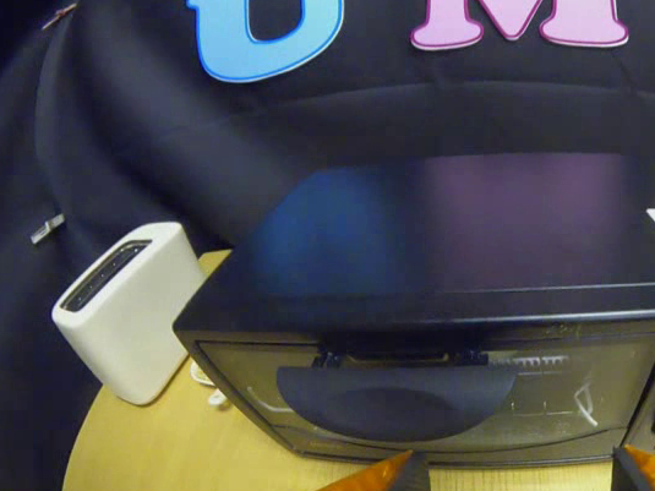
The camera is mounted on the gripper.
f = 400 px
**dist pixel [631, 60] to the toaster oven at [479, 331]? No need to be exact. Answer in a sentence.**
The toaster oven at [479, 331] lies at a distance from pixel [631, 60] of about 64 centimetres.

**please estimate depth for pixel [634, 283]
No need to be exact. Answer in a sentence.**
In this image, the depth of pixel [634, 283] is roughly 13 centimetres.

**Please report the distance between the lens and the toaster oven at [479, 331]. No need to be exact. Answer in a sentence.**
Relative to the camera, the toaster oven at [479, 331] sits at a depth of 14 centimetres.

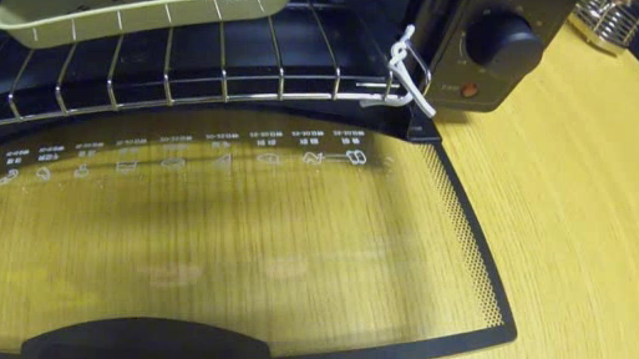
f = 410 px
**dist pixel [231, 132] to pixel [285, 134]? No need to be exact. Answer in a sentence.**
Pixel [285, 134] lies at a distance from pixel [231, 132] of about 3 centimetres.

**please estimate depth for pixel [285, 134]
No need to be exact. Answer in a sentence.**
In this image, the depth of pixel [285, 134] is roughly 22 centimetres.

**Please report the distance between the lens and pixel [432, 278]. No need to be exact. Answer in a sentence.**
Relative to the camera, pixel [432, 278] sits at a depth of 18 centimetres.

